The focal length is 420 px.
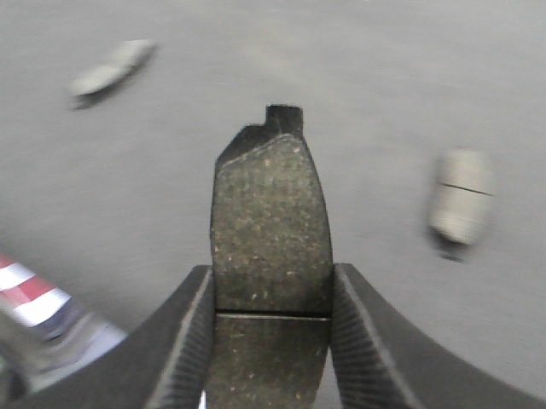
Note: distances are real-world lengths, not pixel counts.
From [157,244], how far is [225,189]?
0.250 metres

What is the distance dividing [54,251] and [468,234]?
33.4cm

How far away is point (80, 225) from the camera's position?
0.364 m

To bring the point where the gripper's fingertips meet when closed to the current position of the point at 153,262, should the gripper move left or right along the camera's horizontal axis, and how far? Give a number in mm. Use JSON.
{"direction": "left", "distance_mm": 96}

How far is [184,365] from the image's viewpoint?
0.266 feet

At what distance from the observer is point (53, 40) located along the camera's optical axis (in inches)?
20.32

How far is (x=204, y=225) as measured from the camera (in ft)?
1.178

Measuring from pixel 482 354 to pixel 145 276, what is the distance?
0.829ft

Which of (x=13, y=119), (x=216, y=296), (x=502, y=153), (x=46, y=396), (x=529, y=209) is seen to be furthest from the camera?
(x=13, y=119)

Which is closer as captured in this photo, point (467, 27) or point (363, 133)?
point (363, 133)

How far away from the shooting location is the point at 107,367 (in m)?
0.069

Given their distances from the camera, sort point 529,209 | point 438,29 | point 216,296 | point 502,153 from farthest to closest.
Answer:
point 438,29, point 502,153, point 529,209, point 216,296

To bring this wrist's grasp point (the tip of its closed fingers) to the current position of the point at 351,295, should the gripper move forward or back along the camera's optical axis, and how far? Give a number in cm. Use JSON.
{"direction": "back", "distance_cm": 2.3}

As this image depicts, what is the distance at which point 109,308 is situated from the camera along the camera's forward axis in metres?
0.322

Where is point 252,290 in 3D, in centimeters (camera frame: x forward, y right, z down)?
(12.1, -0.5, 2.9)

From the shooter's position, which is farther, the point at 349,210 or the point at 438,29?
the point at 438,29

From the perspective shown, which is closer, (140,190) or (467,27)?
(140,190)

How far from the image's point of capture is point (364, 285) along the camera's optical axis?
0.336 ft

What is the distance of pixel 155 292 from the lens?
1.072 ft

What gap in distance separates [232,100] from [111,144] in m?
0.130

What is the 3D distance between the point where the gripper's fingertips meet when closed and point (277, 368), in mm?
24

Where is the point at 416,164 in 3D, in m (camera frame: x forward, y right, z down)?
(0.388, 0.133, -0.023)

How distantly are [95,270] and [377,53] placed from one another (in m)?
0.372

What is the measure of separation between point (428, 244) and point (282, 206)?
25.8cm

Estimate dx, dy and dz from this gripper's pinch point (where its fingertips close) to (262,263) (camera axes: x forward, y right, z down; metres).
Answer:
(0.000, -0.003, -0.009)

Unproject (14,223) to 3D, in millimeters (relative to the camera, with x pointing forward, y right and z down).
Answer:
(370, -223, 29)

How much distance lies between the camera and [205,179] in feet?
1.268
